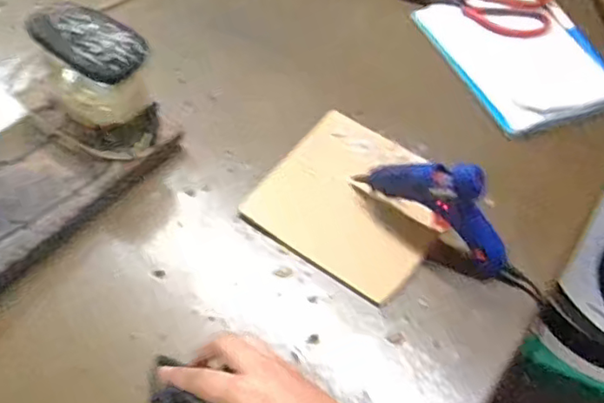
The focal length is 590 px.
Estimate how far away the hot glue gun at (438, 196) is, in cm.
48.9
